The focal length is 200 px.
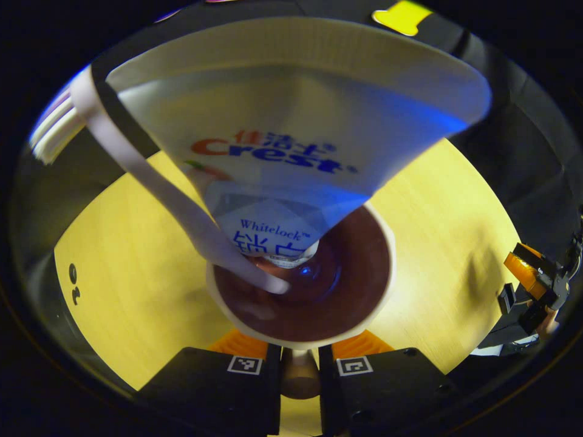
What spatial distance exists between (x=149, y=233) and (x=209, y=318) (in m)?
0.167

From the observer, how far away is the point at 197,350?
0.203ft

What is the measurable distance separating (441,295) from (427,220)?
5.91 inches

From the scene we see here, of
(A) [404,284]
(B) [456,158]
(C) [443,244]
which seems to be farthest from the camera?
(B) [456,158]

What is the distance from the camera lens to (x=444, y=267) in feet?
0.796

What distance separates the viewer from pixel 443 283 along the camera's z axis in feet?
0.758

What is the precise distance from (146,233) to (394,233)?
37.7 cm

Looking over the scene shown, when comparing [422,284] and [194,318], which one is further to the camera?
[422,284]

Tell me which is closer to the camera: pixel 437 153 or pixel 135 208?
pixel 135 208

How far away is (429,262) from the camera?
24.6 cm

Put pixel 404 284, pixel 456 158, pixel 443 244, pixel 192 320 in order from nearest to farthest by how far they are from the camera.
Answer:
pixel 192 320 → pixel 404 284 → pixel 443 244 → pixel 456 158

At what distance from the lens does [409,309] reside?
0.215 meters

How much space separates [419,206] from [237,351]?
347 millimetres

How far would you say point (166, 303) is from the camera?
206mm

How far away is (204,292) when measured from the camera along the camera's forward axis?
220mm

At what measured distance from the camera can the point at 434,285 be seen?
230 millimetres

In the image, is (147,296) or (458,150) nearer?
(147,296)

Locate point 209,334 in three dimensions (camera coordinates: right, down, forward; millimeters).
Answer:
(-111, 171, 196)

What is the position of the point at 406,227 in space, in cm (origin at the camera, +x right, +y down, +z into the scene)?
(17.9, 1.5, 26.6)

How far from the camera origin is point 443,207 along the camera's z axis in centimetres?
29.7

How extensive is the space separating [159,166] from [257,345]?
346 mm

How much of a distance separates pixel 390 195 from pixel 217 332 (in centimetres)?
34.7

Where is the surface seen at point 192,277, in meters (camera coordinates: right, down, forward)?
(-0.133, 0.088, 0.226)
